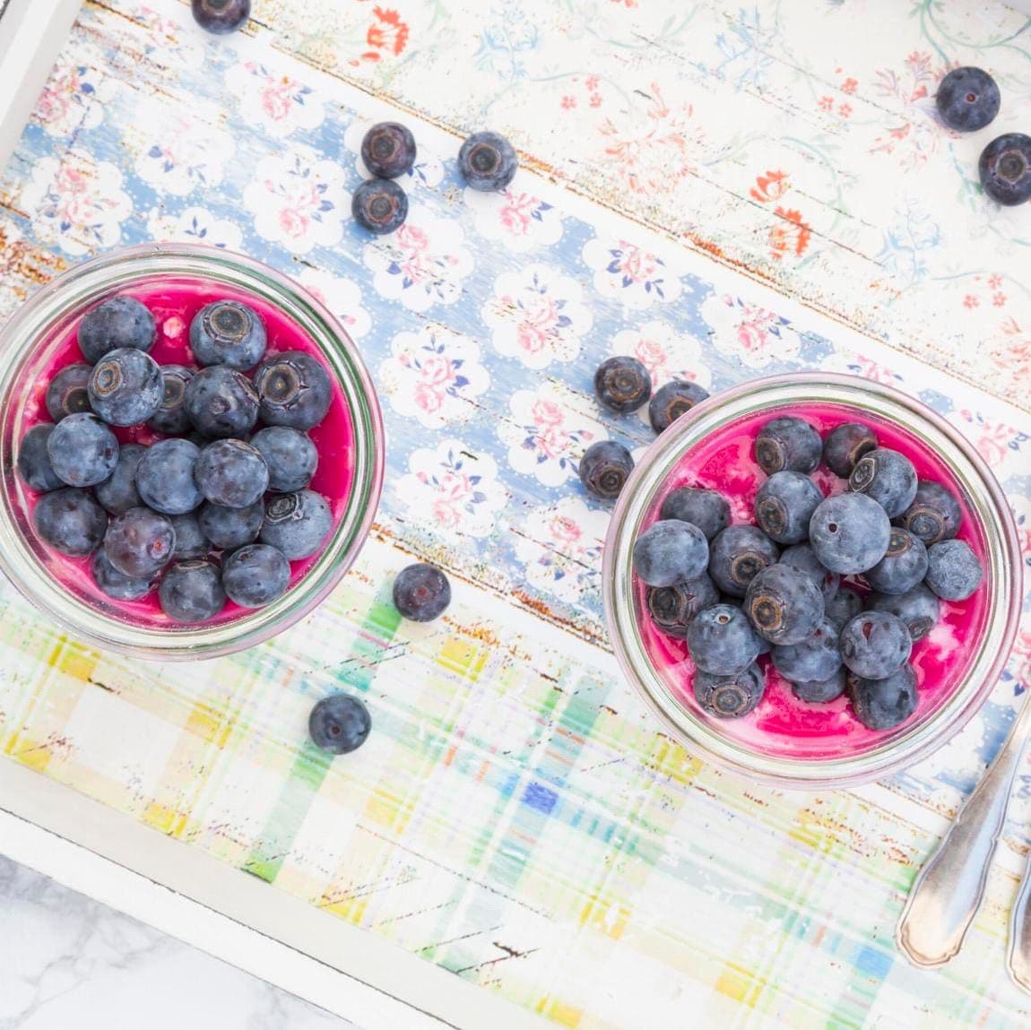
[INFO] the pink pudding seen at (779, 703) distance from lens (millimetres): 327
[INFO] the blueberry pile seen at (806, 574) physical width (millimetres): 65
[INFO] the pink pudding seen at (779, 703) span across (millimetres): 70
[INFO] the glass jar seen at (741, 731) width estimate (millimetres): 83
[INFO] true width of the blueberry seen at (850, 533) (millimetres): 15
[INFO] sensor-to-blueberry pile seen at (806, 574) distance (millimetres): 306
